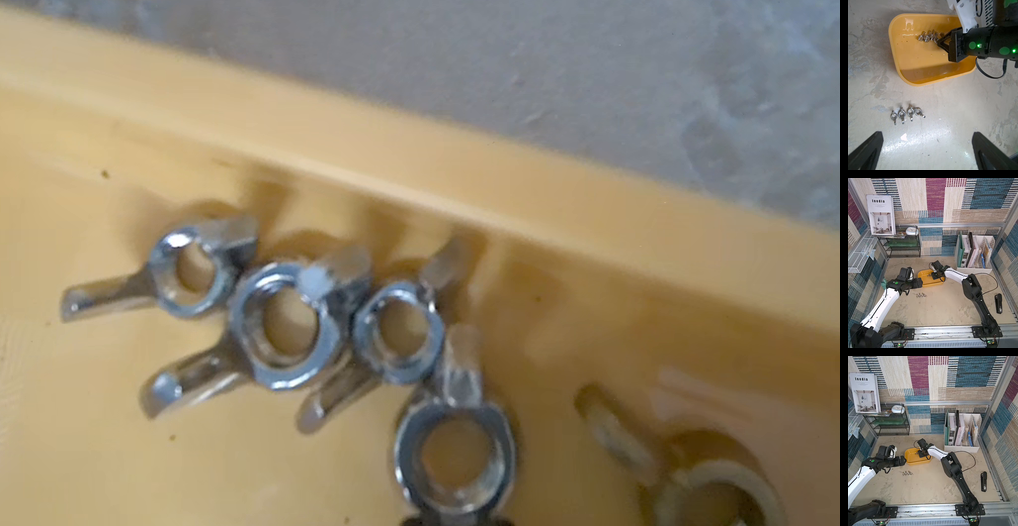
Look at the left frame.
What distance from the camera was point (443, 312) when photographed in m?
0.109

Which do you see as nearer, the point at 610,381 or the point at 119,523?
the point at 610,381

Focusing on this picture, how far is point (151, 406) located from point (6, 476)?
0.034 m

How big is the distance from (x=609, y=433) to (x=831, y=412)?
0.034 meters

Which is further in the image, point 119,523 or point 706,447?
point 119,523

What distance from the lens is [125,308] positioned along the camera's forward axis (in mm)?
126

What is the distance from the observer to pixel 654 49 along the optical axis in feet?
0.348

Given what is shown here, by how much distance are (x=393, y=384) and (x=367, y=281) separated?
0.016 meters

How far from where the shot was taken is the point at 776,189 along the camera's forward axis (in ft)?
0.339

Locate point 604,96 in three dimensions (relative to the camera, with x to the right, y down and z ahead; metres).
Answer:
(0.031, -0.026, 0.108)

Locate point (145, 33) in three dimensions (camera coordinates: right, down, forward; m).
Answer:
(-0.051, -0.041, 0.124)

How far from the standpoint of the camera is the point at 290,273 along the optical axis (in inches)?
4.41

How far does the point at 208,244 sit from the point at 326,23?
0.041 m

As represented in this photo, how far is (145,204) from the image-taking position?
4.90 inches

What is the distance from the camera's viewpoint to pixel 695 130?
4.15 inches

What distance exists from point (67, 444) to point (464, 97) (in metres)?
0.093

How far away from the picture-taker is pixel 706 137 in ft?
0.345

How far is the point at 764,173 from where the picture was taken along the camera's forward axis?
10.4 centimetres

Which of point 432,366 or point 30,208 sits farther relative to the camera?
point 30,208

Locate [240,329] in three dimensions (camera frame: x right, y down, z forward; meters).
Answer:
(-0.030, 0.010, 0.115)

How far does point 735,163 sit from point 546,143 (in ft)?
0.101
